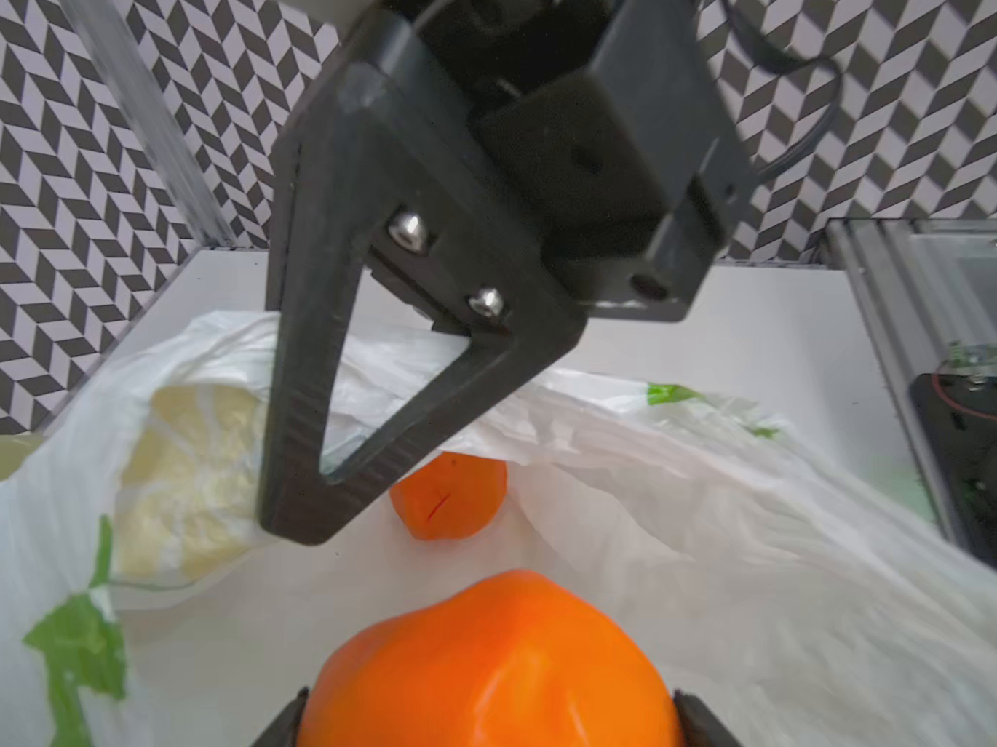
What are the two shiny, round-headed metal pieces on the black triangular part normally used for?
fastening parts together

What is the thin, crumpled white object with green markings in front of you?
a plastic bag

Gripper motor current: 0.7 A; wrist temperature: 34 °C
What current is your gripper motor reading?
My gripper motor current is reading 0.7 A.

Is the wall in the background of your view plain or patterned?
Patterned

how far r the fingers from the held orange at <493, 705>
approx. 3.1 centimetres

